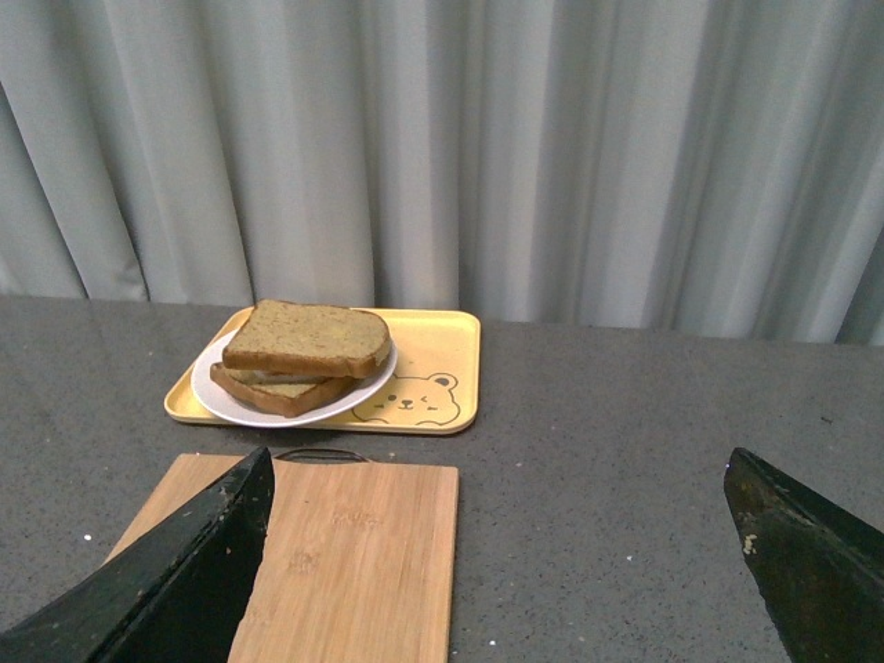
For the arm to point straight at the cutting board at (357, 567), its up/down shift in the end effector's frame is 0.247 m down.
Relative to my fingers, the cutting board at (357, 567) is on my left.
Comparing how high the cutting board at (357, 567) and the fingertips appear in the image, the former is lower.
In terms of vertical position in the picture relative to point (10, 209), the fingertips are further down.
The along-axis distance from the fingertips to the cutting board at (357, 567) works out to 0.165 m.
